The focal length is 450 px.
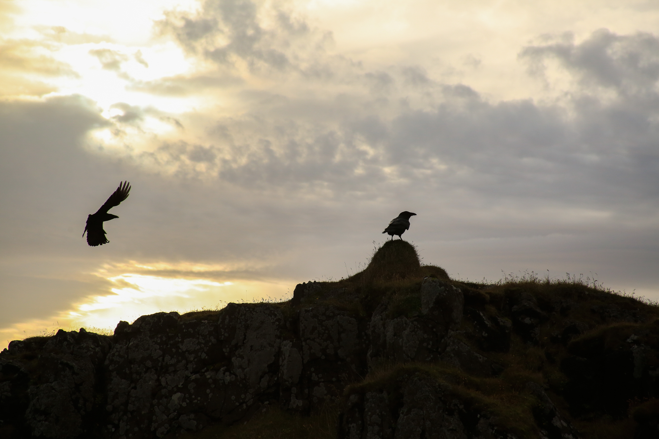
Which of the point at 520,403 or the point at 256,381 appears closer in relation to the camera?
the point at 520,403

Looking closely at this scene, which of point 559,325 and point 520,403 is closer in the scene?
point 520,403

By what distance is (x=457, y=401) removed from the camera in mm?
14758

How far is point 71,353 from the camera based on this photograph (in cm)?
2195

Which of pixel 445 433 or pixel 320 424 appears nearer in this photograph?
pixel 445 433

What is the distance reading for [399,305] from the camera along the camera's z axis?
20.2m

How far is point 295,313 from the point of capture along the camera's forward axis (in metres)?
23.9

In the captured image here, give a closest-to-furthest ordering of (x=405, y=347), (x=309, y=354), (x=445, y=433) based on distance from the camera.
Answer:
(x=445, y=433)
(x=405, y=347)
(x=309, y=354)

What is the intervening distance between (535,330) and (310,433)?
11.6 m

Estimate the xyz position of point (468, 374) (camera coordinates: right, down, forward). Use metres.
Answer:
(5.32, 5.93, 17.22)

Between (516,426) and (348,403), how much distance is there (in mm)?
5709

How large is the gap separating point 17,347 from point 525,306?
86.1ft

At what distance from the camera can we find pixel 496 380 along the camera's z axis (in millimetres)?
16625

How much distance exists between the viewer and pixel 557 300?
77.2ft

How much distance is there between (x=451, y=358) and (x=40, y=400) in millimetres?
18072

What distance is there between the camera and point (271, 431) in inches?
778

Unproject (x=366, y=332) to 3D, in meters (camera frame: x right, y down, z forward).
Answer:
(1.80, 5.59, 22.22)

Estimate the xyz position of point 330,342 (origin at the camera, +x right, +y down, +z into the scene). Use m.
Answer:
(0.05, 6.03, 22.12)

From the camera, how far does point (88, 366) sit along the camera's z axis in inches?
861

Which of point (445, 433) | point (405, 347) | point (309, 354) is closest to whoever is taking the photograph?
point (445, 433)

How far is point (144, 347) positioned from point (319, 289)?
9663mm

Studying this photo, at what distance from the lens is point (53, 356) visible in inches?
842

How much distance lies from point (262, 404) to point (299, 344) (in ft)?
10.5
